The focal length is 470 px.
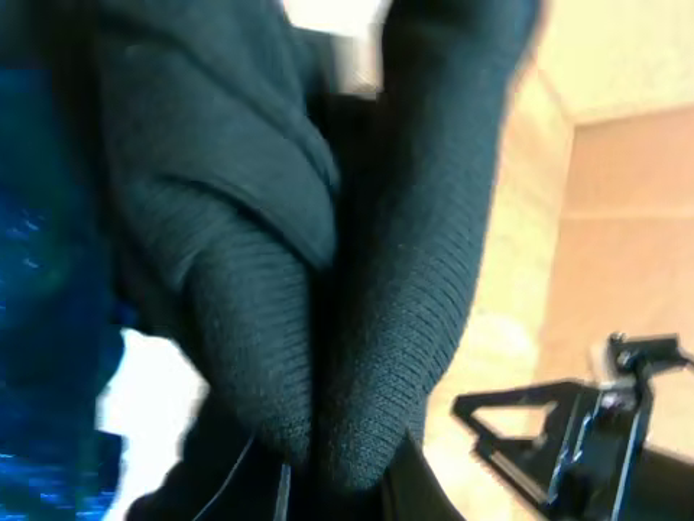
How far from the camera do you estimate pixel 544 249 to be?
2.667 ft

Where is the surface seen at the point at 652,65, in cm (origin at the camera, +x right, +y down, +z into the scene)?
(43.5, -27.7, 67.7)

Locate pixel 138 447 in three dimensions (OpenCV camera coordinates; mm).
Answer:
(-125, 112, 274)

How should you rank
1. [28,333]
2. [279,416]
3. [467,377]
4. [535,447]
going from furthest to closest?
[467,377], [535,447], [28,333], [279,416]

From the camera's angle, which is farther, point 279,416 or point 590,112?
point 590,112

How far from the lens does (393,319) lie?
0.08 meters

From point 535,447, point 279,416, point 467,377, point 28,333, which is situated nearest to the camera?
point 279,416

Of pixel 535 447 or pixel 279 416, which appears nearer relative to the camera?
pixel 279 416

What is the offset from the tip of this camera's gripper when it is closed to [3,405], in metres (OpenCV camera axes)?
(-0.132, 0.024, 0.085)

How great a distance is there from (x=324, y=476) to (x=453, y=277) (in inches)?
1.52

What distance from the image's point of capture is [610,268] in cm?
80.3

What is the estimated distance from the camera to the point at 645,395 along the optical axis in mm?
302

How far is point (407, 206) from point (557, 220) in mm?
849

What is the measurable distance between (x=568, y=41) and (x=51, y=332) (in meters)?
0.71

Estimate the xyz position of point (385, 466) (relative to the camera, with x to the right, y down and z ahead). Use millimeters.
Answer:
(6, 30, 69)

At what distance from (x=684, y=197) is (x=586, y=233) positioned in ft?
0.49

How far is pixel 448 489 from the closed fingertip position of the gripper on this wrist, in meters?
0.60

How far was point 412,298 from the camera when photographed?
3.06 inches

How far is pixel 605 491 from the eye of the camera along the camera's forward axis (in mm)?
251

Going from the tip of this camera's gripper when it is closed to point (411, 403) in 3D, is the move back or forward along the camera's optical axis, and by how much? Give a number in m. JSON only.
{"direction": "back", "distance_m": 0.021}

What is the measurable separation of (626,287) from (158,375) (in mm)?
762

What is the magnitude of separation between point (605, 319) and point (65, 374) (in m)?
0.82

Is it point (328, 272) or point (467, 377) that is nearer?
point (328, 272)

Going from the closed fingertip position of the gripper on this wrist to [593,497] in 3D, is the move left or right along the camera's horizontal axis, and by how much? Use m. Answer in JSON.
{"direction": "right", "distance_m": 0.136}

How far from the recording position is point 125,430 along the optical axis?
26.8 centimetres

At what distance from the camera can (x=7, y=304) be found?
0.598 ft

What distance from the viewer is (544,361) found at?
33.37 inches
